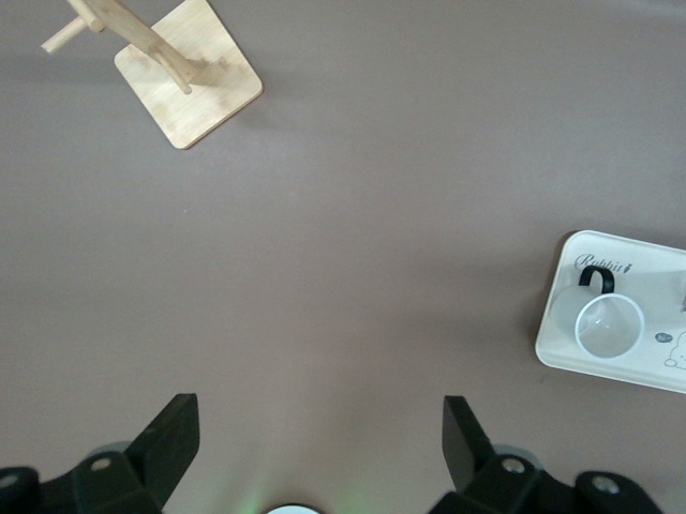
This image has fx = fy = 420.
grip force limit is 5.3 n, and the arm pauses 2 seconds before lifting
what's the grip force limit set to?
5.3 n
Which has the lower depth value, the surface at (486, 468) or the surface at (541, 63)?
surface at (486, 468)
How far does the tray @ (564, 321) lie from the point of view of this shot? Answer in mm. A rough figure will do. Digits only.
611
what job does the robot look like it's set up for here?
probably moving a mug to or from a wooden rack
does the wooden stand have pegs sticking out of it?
yes, it does
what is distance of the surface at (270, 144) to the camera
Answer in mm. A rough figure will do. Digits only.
619
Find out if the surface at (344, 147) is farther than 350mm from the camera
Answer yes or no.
yes
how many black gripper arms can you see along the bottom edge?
two
